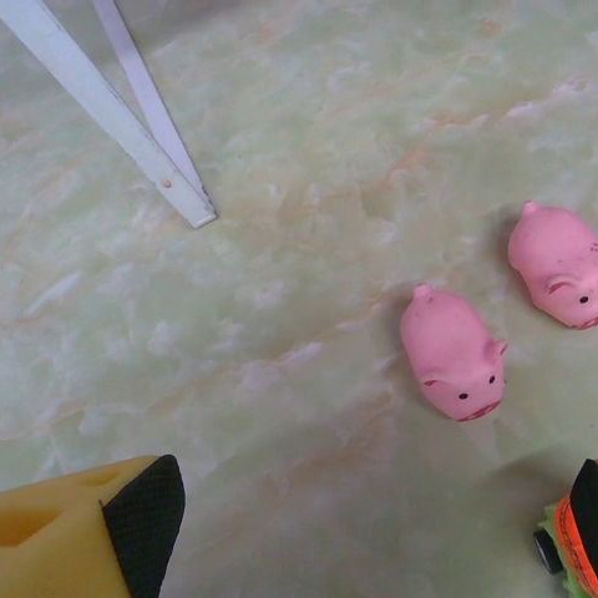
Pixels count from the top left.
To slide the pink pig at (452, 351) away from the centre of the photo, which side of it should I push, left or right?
Left
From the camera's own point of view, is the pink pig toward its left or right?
Right
